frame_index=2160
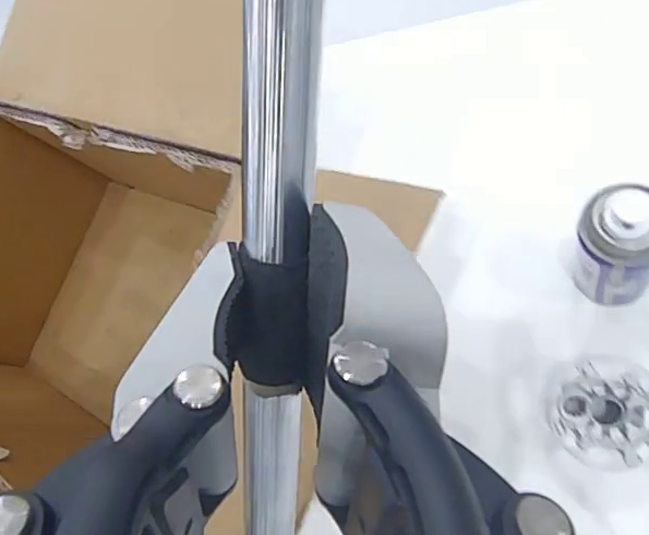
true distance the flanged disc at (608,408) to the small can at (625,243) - 87 mm
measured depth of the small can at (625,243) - 269 mm
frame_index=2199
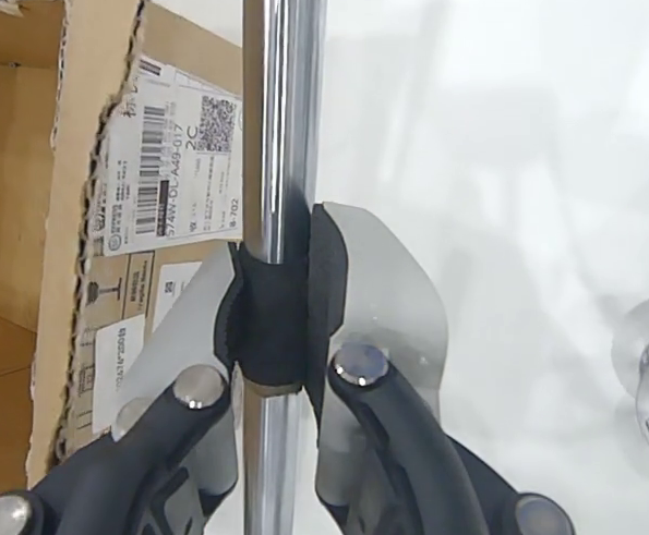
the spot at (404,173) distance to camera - 296 mm
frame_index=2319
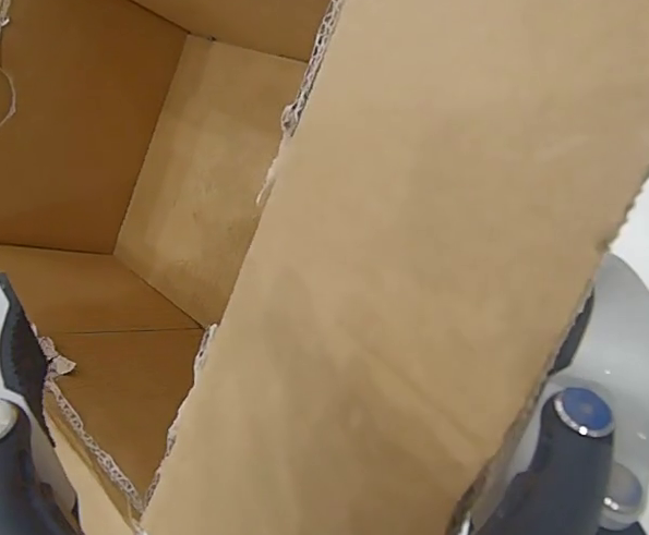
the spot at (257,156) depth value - 398 mm
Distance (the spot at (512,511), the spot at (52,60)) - 429 mm
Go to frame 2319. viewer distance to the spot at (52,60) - 381 mm
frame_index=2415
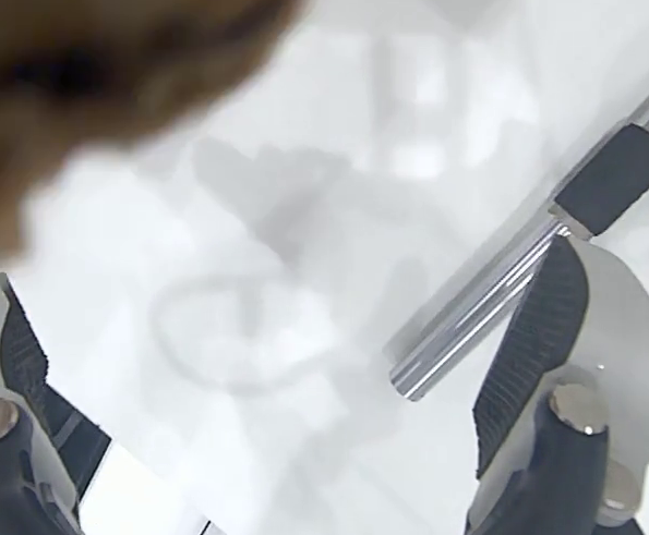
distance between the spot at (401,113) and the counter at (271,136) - 53 mm
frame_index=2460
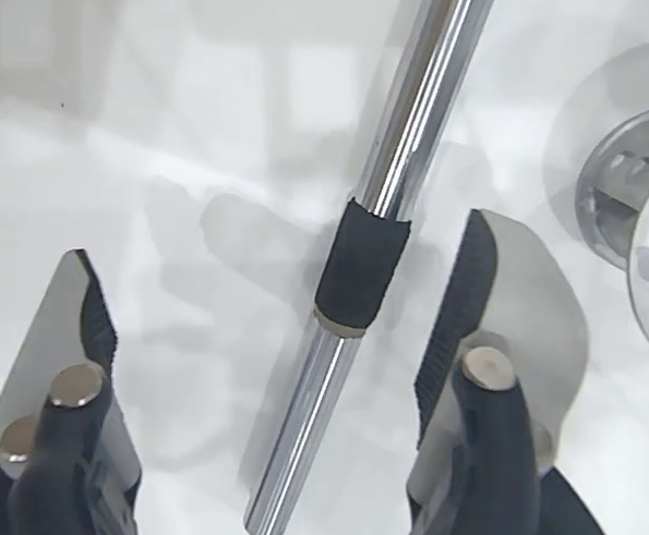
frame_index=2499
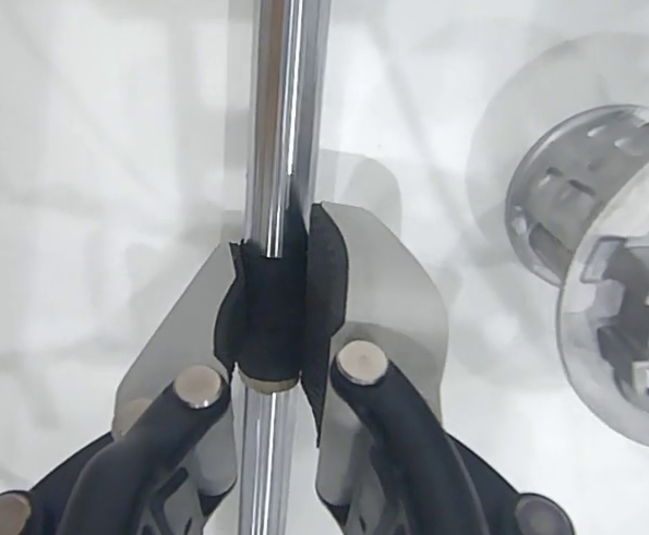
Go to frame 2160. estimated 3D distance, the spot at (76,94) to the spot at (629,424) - 407 mm
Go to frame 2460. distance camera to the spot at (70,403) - 82 mm
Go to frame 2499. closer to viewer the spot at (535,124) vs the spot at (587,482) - the spot at (535,124)
